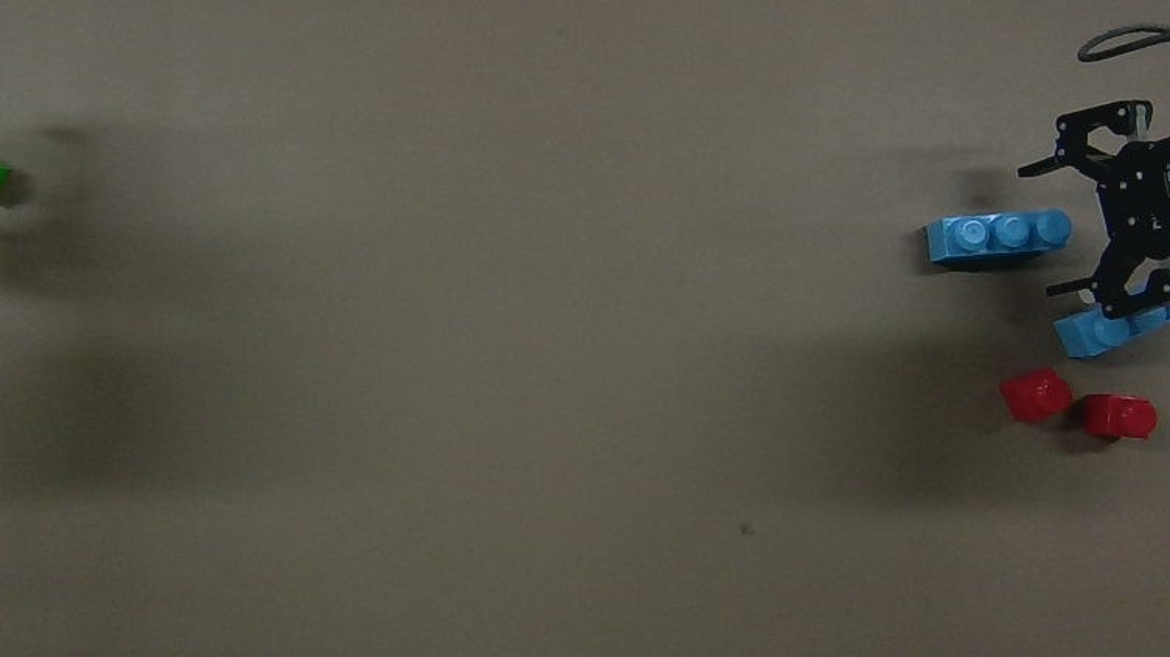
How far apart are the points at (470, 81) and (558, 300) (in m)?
0.195
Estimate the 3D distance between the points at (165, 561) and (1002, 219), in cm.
69.9
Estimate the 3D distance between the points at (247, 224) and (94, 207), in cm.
12.1
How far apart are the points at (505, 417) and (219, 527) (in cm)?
24.1
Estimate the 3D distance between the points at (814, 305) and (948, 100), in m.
0.205
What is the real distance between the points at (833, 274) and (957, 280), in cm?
9.9
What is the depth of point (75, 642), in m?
0.815
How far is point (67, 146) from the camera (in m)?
0.869
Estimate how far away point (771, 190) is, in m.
0.867
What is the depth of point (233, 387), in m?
0.846
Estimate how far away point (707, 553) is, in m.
0.838
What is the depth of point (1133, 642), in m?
0.820
